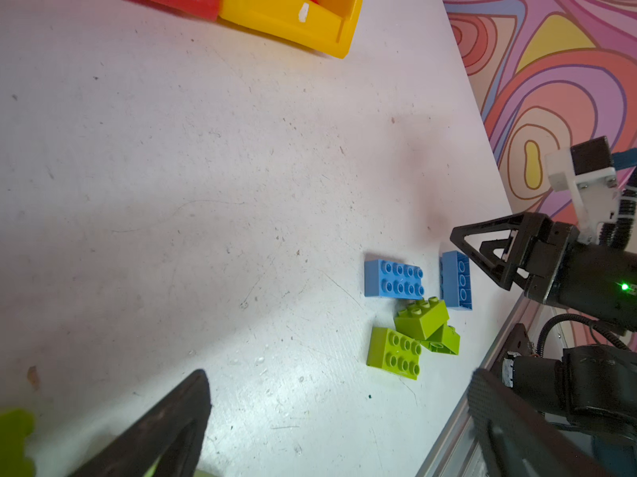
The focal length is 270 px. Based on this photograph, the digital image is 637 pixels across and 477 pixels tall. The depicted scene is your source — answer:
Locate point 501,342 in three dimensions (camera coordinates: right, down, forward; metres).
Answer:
(0.276, 0.146, 0.383)

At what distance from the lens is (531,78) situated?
0.487m

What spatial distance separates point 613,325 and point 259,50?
36.3 centimetres

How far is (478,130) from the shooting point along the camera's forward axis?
19.51 inches

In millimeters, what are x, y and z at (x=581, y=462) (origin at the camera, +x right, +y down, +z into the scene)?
(56, 45, 53)

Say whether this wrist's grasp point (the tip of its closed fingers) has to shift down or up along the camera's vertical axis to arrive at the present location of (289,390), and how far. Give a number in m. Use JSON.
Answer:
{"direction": "down", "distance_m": 0.051}

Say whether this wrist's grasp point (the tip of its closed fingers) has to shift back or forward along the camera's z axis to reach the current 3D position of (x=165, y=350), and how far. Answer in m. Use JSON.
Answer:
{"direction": "forward", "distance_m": 0.063}

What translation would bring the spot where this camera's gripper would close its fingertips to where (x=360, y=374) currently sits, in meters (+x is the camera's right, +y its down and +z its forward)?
(0.030, 0.059, 0.134)

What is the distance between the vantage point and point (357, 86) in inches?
11.85

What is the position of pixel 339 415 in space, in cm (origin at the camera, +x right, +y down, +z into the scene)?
(1.7, 13.0, 21.1)

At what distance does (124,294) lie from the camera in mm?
152

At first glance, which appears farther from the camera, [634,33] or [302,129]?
[634,33]

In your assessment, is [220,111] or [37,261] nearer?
[37,261]

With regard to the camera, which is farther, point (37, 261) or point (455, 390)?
point (455, 390)

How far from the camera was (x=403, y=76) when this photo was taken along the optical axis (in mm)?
367

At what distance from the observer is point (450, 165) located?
1.309 feet

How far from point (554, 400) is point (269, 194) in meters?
0.389

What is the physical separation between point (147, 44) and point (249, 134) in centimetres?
7.8

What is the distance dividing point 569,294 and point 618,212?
0.071 m

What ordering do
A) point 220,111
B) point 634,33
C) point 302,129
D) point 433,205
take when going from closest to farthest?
point 220,111, point 302,129, point 433,205, point 634,33

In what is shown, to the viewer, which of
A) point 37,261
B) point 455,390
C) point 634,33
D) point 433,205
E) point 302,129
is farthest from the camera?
point 634,33

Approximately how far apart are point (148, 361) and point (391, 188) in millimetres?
258

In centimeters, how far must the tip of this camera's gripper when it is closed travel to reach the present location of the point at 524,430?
5.5

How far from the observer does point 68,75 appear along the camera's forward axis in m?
0.156

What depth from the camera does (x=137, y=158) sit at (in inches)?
6.57

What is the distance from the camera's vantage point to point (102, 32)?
6.66 inches

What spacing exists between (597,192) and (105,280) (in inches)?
13.91
